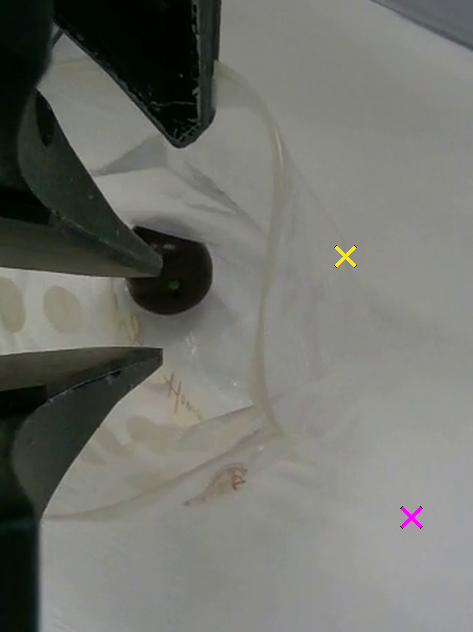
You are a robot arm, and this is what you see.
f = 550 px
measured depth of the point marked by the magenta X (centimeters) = 38.7
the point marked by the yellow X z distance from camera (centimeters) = 44.8
